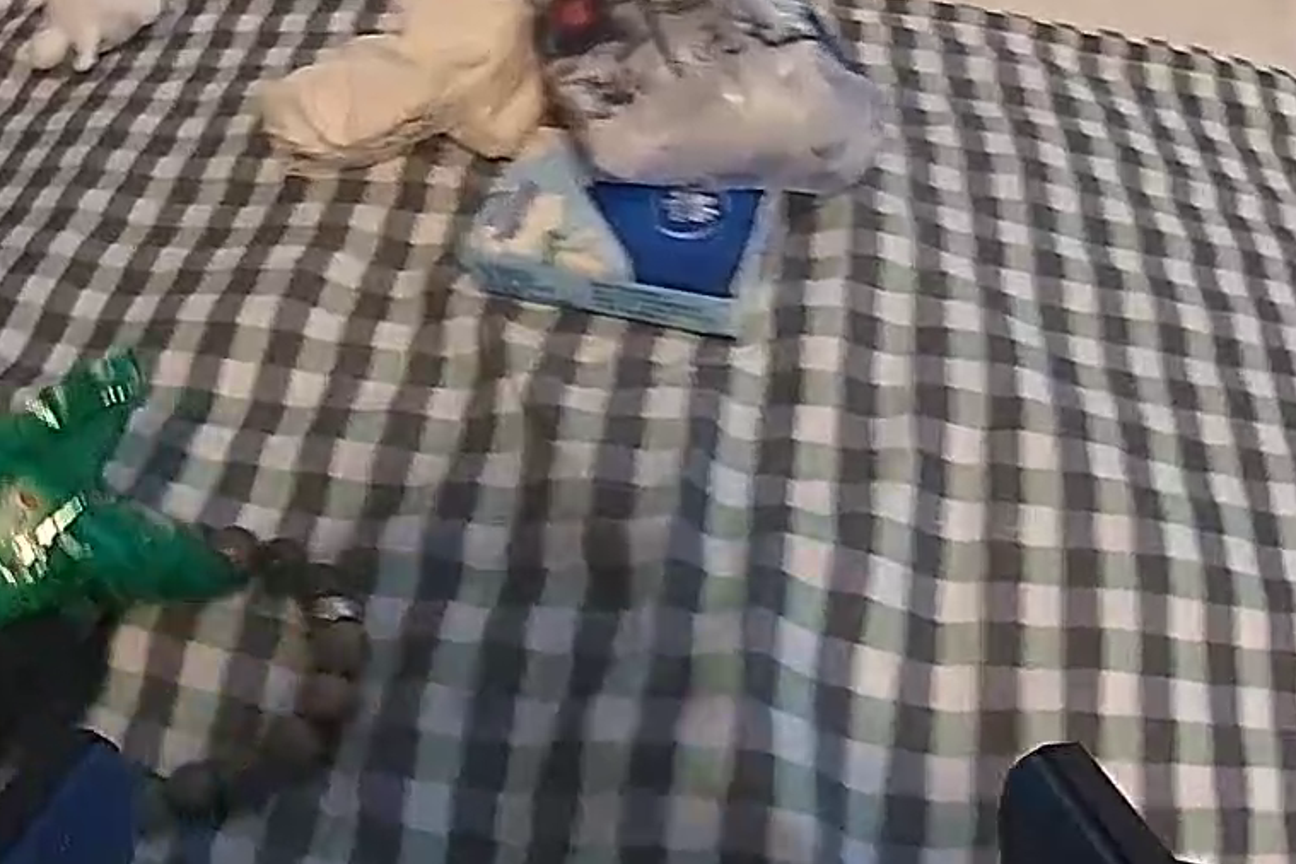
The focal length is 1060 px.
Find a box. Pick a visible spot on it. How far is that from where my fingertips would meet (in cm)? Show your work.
Where the fingertips would meet: pixel (579, 730), depth ≈ 12.9 cm
Box: pixel (567, 236), depth ≈ 26.3 cm
Forward = object depth - fingertip depth = 26.3 - 12.9 = 13.4 cm
Right of the fingertips ≈ -0.2 cm
Down from the fingertips ≈ -8.8 cm
Total distance = √(forward² + right² + down²) = √(13.4² + (-0.2)² + (-8.8)²) = 16.0 cm
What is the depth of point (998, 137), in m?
0.309
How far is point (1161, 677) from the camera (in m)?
0.204
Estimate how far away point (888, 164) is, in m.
0.298
